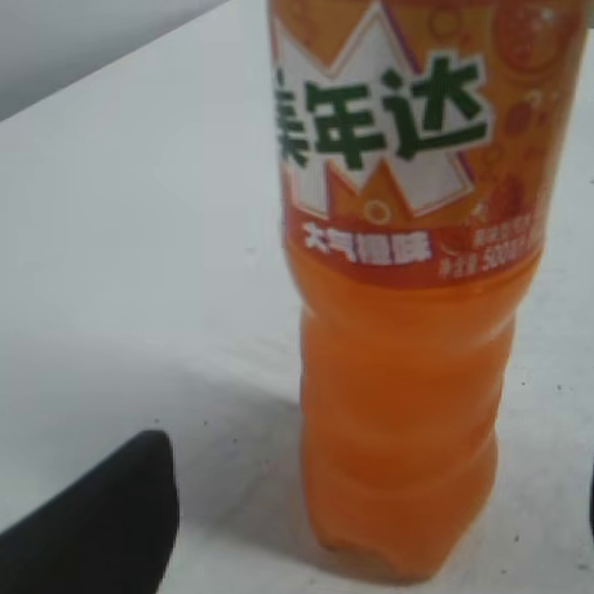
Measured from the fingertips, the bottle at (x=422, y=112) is 7 cm away.
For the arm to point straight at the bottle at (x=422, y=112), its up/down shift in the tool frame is 7 cm up.
